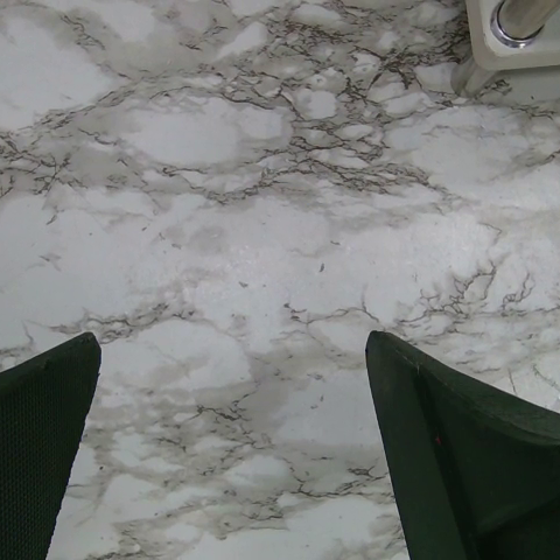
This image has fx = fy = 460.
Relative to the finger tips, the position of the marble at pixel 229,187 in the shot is higher.
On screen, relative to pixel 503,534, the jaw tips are higher.
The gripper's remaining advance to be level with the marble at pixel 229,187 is 0.179 meters.
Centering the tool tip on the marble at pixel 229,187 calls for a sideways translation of 0.009 meters to the left.
